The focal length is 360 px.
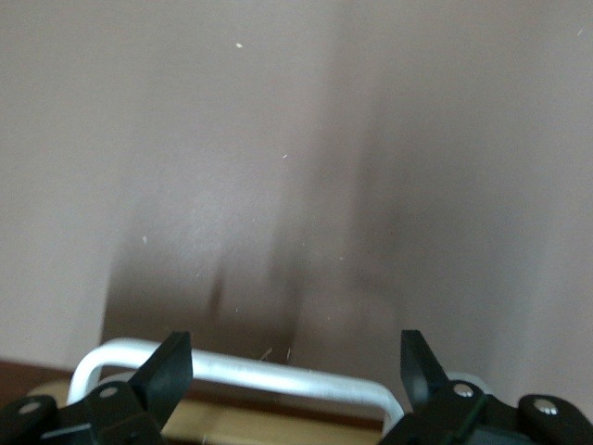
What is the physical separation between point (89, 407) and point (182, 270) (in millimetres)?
224

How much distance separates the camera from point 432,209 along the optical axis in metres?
0.328

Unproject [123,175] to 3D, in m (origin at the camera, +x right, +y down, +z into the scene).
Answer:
(-0.156, -0.045, 0.317)

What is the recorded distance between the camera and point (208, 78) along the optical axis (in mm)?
314

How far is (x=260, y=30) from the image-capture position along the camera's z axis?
312mm

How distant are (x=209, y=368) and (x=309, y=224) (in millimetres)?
149

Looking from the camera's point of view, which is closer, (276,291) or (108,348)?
(108,348)

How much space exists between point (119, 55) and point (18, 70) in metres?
0.088

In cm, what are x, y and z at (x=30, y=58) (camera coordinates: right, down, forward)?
(-23.2, -14.5, 30.8)

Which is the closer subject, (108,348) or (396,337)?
(108,348)

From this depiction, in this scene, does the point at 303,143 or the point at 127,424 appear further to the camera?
the point at 303,143

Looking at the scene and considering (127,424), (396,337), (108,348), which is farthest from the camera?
(396,337)

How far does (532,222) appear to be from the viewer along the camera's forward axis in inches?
13.01

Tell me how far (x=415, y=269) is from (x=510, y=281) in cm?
9.1

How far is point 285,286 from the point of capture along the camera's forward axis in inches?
12.91

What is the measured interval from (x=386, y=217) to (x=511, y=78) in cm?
16.9

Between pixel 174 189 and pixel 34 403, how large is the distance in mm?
234

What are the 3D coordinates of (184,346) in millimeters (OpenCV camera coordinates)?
(-47, 49, 147)

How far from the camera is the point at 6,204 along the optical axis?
314mm

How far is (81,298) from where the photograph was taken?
32.2 cm

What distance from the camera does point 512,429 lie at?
3.76 inches

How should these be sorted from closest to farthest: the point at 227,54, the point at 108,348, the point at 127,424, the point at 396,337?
1. the point at 127,424
2. the point at 108,348
3. the point at 227,54
4. the point at 396,337

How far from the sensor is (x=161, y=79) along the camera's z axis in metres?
0.313
